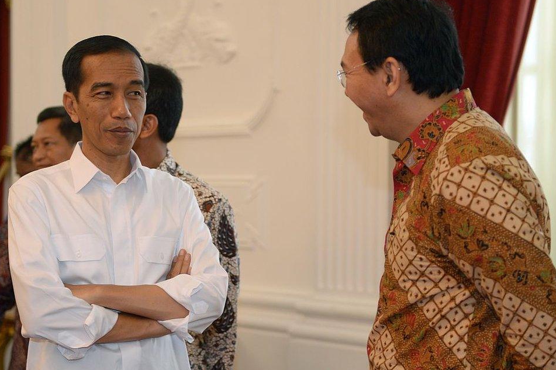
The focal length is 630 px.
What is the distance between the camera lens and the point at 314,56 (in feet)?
10.5

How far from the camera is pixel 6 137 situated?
14.5ft

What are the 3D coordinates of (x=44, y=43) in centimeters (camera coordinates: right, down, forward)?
(-154, -93, 414)

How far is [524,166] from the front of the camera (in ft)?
4.23

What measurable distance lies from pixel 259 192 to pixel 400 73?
193 centimetres

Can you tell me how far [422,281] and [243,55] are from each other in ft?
7.64

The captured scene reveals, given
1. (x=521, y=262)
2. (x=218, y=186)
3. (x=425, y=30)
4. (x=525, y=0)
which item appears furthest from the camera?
(x=218, y=186)

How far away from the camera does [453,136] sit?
1368 mm

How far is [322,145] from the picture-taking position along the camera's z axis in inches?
124

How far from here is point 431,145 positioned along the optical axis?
1.45 metres

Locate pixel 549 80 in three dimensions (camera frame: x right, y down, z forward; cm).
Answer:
(127, -49, 294)

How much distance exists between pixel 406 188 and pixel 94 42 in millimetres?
959

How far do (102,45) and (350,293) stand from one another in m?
1.81

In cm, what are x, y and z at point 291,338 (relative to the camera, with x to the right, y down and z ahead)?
(7, 77, 315)

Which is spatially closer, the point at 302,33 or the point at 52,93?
the point at 302,33

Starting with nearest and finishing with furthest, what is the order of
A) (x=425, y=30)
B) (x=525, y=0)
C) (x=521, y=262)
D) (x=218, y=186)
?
(x=521, y=262)
(x=425, y=30)
(x=525, y=0)
(x=218, y=186)

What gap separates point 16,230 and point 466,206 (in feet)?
3.55

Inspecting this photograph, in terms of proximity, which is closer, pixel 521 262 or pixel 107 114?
pixel 521 262

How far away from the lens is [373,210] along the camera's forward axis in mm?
3034

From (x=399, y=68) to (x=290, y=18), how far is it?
1.88 m

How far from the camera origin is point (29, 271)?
1.51m

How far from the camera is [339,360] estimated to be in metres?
3.01

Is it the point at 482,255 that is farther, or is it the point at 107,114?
the point at 107,114
